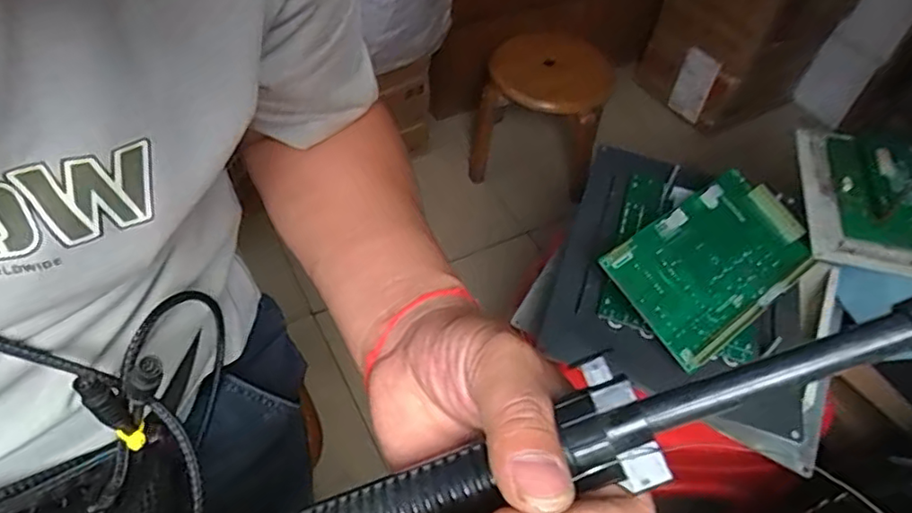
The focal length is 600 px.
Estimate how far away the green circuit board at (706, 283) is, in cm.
54.8
